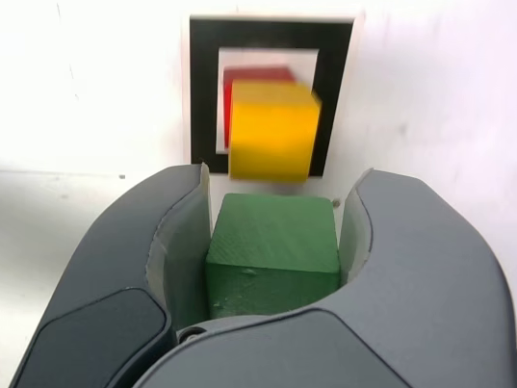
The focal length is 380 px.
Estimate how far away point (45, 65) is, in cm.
24.4
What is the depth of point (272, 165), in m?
0.185
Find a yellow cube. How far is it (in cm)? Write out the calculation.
Pixel: (274, 115)
Edges: (231, 128), (316, 133)
Apparent span = √((316 − 231)² + (133 − 128)²) = 85 px
Physical span ≈ 4.0 cm
Distance = focal length × physical span / apparent span = 380 × 4.0 / 85 = 17.9 cm
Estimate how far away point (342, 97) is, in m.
0.246
